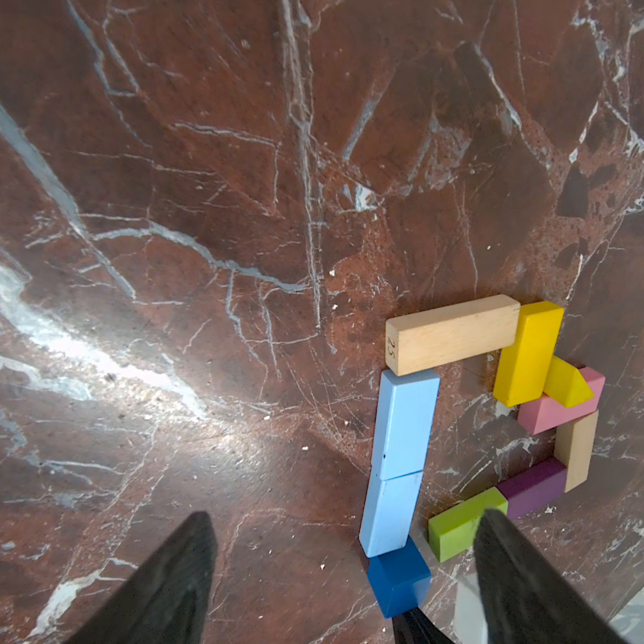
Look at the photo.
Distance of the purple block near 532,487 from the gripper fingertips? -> 24.7 centimetres
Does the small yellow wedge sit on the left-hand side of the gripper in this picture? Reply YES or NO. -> NO
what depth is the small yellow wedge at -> 22.6 centimetres
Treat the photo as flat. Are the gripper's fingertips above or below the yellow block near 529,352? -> below
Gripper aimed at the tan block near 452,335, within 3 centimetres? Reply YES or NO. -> NO
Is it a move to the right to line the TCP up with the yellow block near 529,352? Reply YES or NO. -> YES
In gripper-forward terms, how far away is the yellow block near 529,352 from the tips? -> 12.5 centimetres
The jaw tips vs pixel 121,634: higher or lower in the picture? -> higher
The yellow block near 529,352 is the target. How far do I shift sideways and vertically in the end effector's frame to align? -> 10.9 centimetres right, 2.5 centimetres down
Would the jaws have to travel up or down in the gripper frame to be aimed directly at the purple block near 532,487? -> down
